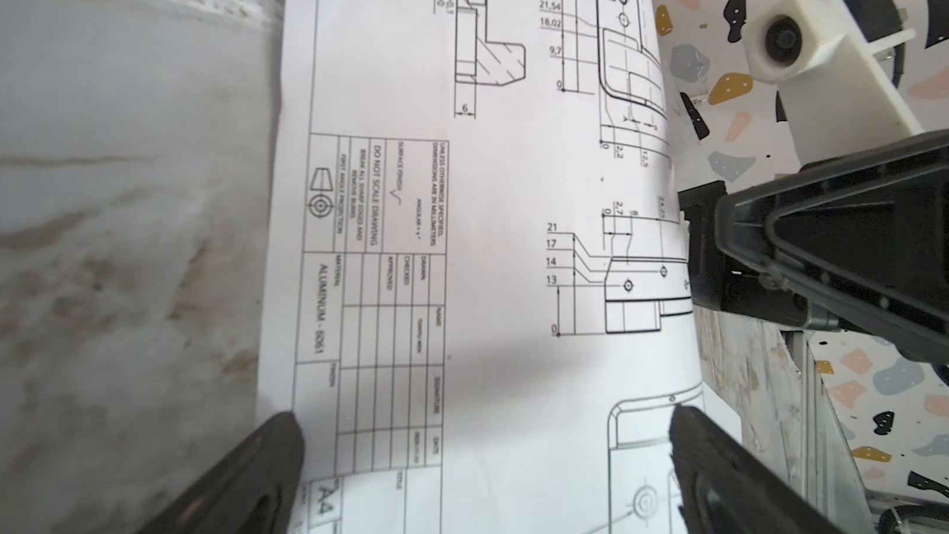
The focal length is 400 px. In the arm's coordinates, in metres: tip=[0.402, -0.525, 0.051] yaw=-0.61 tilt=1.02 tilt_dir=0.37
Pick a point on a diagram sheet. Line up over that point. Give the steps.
Diagram sheet: pixel (481, 357)
Going straight down, the gripper lands at: (421, 427)
Error right in the picture ≈ 0.015 m
Error up in the picture ≈ 0.017 m
Picture right, in the arm's axes = (cos(yaw), sin(yaw)) = (cos(-0.61), sin(-0.61)) = (0.820, -0.573)
Picture up, in the arm's axes = (-sin(yaw), cos(yaw)) = (0.573, 0.820)
Move = error right * picture right + error up * picture up = 0.015 * (0.820, -0.573) + 0.017 * (0.573, 0.820) = (0.022, 0.005) m
Goal = tip + move = (0.402, -0.525) + (0.022, 0.005) = (0.424, -0.520) m
Length of the move = sqrt(0.022^2 + 0.005^2) = 0.023 m
Lined up before moving (within 0.02 m)? 0.023 >= 0.02, so no
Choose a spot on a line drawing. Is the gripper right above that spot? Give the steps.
Line drawing: pixel (627, 286)
Going straight down, the gripper lands at: (421, 427)
Error right in the picture ≈ 0.062 m
Error up in the picture ≈ 0.039 m
Picture right, in the arm's axes = (cos(yaw), sin(yaw)) = (cos(-0.61), sin(-0.61)) = (0.820, -0.573)
Picture up, in the arm's axes = (-sin(yaw), cos(yaw)) = (0.573, 0.820)
Move = error right * picture right + error up * picture up = 0.062 * (0.820, -0.573) + 0.039 * (0.573, 0.820) = (0.073, -0.004) m
Goal = tip + move = (0.402, -0.525) + (0.073, -0.004) = (0.475, -0.529) m
Length of the move = sqrt(0.073^2 + (-0.004)^2) = 0.073 m
Lined up (within 0.02 m)? 0.073 >= 0.02, so no
